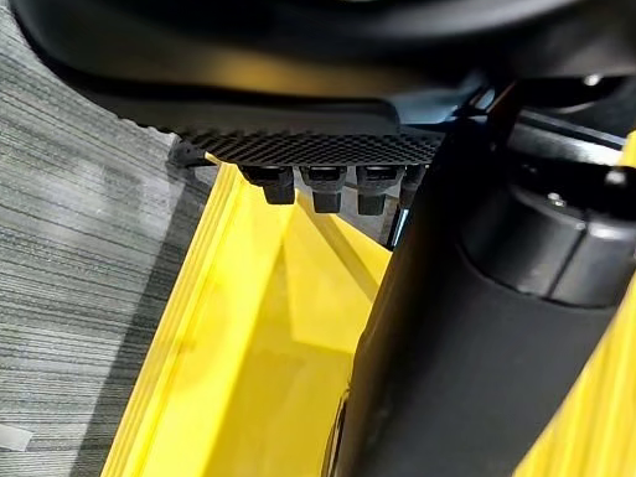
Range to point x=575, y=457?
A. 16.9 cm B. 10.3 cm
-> A. 16.9 cm
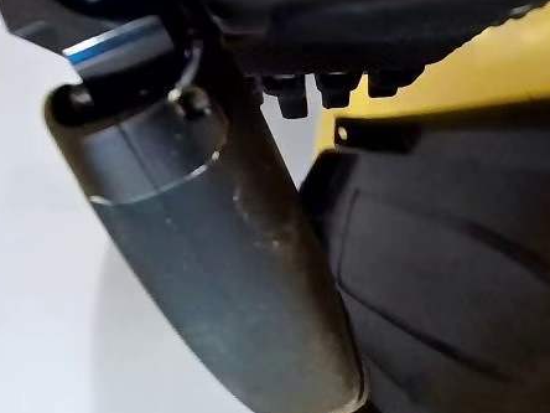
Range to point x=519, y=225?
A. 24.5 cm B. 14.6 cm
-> B. 14.6 cm
